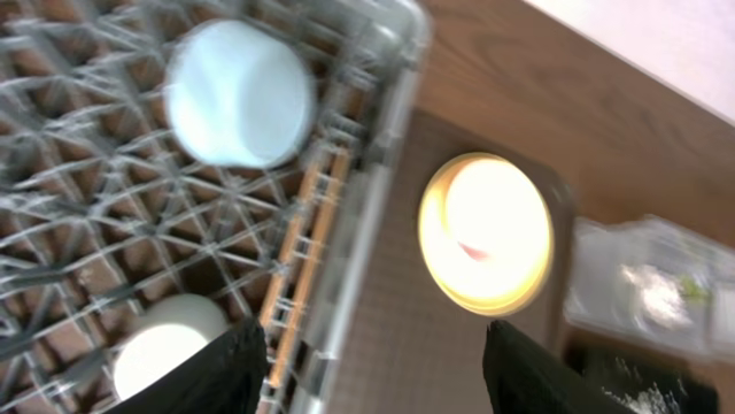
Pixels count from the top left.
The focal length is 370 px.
From the viewpoint of this photo, pixel (400, 101) is 0.33 m away.
In camera coordinates, pixel (257, 246) has a depth of 0.35 m.
Pixel (110, 152) lies at roughly 0.32 m from the camera.
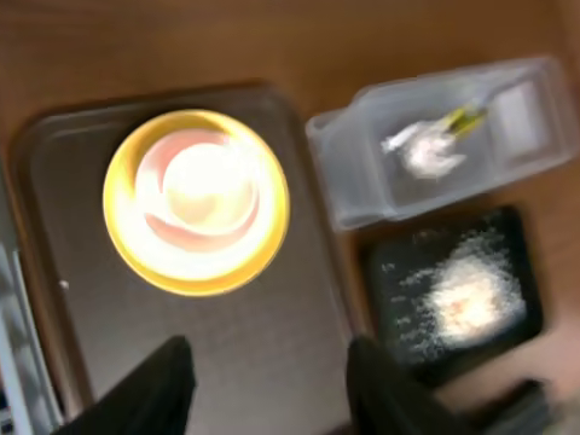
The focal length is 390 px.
From the viewpoint of this photo, pixel (342, 224) is 0.47 m away.
In camera coordinates, pixel (201, 286) has a depth of 0.39 m.
Pixel (367, 233) lies at roughly 0.48 m from the camera.
